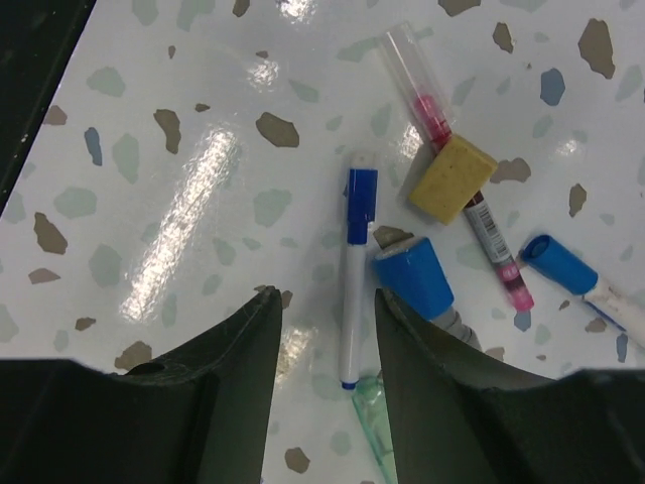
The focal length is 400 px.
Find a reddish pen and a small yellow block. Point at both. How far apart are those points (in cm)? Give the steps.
Reddish pen: pixel (417, 83), depth ≈ 17.4 cm
Small yellow block: pixel (462, 168), depth ≈ 16.0 cm
Offset across the image ≈ 4.3 cm
Depth offset = 17.4 - 16.0 = 1.4 cm
Total distance = √(offset across the image² + depth offset²) = √(4.3² + 1.4²) = 4.5 cm
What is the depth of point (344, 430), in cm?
20.5
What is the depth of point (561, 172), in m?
0.18
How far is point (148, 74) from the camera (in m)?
0.17
